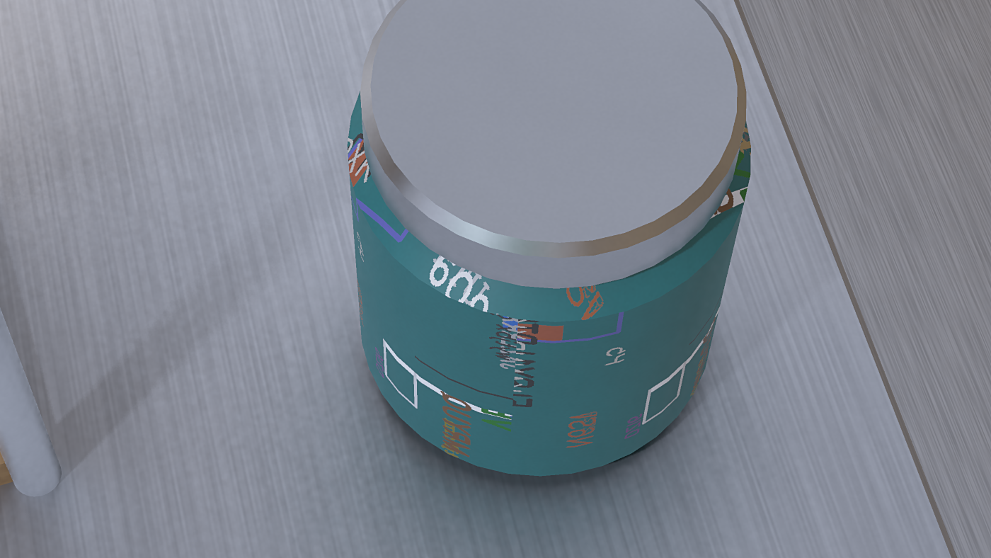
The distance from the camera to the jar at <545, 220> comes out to 37.1 cm.
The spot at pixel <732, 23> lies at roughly 51.3 cm from the camera.
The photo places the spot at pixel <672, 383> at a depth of 42.8 cm.
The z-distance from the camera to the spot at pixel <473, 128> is 38.1 cm.
